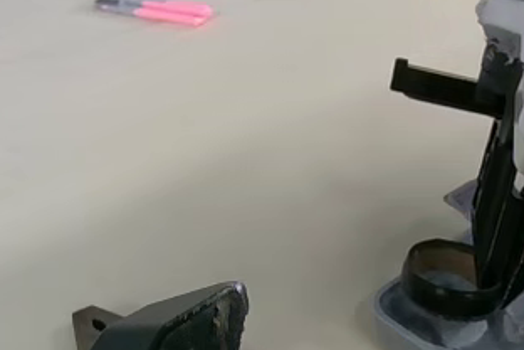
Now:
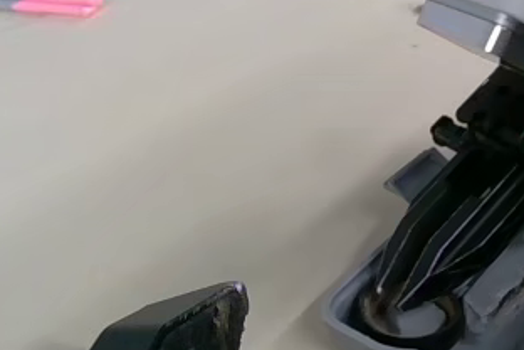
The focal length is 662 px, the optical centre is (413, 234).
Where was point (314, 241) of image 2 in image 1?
[374, 244]
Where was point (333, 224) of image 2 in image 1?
[393, 231]
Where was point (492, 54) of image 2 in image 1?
moved
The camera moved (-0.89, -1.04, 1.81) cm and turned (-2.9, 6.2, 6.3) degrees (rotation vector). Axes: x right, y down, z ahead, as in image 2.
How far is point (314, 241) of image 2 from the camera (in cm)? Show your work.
Same point in image 1: (374, 244)
Lens distortion: small
Without the rotation = (374, 244) rotated by (2.9, -6.2, -6.3) degrees = (301, 219)
Parallax in y = 219 - 241 = -22 px
Pixels from centre = 219 - 234 = -15 px
Depth = (focal length × move down - pixels from centre × move ahead) / parallax = (662 × (-1.04) - (-15) × 1.81) / (-22) = (-688.48 - (-27.15)) / (-22) = -661.33 / (-22) = 30.1 cm
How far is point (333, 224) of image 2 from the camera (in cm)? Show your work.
Same point in image 1: (393, 231)
Lens distortion: small
Without the rotation = (393, 231) rotated by (2.9, -6.2, -6.3) degrees = (319, 204)
Parallax in y = 204 - 224 = -20 px
Pixels from centre = 204 - 234 = -30 px
Depth = (focal length × move down - pixels from centre × move ahead) / parallax = (662 × (-1.04) - (-30) × 1.81) / (-20) = (-688.48 - (-54.3)) / (-20) = -634.18 / (-20) = 31.7 cm
